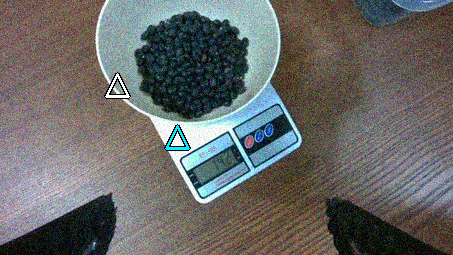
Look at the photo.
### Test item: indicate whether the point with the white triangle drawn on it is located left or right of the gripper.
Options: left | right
left

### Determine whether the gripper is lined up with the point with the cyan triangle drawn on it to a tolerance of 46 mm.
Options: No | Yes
No

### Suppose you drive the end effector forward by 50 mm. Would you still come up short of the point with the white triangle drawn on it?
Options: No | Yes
Yes

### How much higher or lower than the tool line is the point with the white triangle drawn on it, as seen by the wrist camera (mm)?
Up 16 mm.

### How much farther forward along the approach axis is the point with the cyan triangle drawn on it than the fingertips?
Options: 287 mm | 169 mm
169 mm

